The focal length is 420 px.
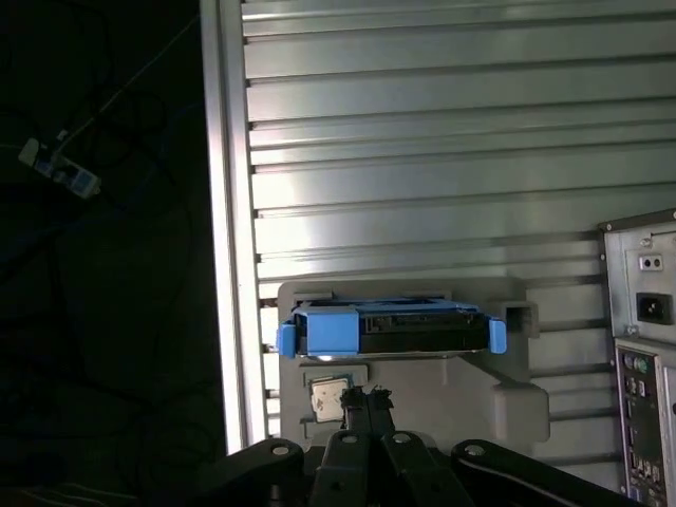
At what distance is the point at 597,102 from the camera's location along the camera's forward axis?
37.6 centimetres

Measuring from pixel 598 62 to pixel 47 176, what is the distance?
128.1cm

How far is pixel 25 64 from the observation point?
1.16 m

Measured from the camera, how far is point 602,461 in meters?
0.36

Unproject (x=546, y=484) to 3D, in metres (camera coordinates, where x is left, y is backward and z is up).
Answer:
(-0.047, -0.093, -0.051)

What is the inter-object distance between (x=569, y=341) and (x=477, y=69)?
25.8 centimetres

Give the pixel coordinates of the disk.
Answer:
(391, 331)

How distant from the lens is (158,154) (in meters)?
1.16

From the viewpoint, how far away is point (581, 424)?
0.36 m

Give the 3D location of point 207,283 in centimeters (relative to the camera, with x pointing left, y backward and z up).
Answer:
(35.9, -115.3, -6.9)

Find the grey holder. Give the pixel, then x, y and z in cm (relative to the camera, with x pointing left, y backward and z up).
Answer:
(507, 394), at (-9.1, -22.3, -7.3)

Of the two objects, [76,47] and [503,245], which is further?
[76,47]

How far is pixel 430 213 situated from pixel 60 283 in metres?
1.14

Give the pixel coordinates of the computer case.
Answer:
(643, 360)

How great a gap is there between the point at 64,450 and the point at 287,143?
47.48 inches

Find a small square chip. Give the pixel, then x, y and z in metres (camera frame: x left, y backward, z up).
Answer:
(325,399), at (0.010, -0.343, -0.116)

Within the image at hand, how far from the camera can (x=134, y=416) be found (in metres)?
1.14

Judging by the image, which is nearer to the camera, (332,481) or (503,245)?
(332,481)

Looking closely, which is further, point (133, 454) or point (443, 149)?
point (133, 454)

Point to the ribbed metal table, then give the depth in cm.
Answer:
[423, 158], 37.2 cm

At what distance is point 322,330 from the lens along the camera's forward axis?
20.8 cm

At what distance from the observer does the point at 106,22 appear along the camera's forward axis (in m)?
1.18
